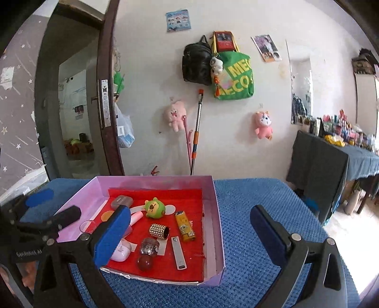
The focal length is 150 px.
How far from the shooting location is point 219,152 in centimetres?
122.5

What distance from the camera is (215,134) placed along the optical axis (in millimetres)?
1165

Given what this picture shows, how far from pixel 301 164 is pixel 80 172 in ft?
11.417

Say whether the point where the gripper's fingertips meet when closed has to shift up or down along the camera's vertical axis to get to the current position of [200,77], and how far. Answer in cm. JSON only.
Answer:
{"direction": "up", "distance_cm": 64.7}

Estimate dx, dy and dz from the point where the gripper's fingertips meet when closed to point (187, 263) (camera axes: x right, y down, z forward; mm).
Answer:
(-4, 114, 56)

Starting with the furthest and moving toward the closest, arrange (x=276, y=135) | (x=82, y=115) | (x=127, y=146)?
(x=82, y=115) > (x=276, y=135) > (x=127, y=146)

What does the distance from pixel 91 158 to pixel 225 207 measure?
381.4cm

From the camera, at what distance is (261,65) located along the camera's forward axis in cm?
89.4

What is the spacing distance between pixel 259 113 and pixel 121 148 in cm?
129.3

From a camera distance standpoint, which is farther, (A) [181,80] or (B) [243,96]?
(A) [181,80]

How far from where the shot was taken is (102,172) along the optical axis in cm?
142.0

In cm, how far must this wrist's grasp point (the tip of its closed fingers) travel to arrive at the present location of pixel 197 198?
20.6

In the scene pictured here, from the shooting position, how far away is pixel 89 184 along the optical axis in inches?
11.97

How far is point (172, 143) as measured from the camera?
1244mm

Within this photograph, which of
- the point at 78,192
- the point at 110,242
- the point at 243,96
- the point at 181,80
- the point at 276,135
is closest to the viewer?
the point at 110,242

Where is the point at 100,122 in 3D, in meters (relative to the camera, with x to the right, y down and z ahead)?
(-0.434, -0.203, 0.590)

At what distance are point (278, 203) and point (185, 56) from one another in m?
0.969

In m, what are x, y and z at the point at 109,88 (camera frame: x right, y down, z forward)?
(-0.371, -0.353, 0.533)

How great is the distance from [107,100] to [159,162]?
32.87 inches

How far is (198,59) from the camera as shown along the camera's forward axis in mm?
770

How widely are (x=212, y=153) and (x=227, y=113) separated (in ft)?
1.196

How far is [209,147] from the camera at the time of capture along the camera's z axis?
1.215m

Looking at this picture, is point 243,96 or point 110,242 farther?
point 243,96

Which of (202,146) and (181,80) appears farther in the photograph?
(202,146)

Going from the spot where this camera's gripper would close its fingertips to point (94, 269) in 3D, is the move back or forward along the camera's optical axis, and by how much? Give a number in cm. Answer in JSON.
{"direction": "back", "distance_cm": 8.8}

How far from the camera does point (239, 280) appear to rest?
15.0cm

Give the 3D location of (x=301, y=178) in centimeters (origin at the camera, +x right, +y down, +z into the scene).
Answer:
(100.7, 12.6, 102.4)
